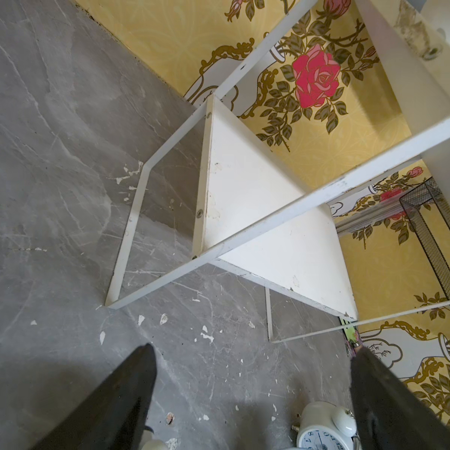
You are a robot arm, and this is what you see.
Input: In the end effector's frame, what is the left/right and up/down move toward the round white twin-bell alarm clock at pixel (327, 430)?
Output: right 11.4 cm and down 33.1 cm
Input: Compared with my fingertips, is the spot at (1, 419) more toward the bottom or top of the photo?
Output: bottom
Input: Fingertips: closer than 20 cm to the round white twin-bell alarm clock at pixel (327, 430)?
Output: no
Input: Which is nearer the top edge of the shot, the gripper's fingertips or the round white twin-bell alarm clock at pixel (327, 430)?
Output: the gripper's fingertips
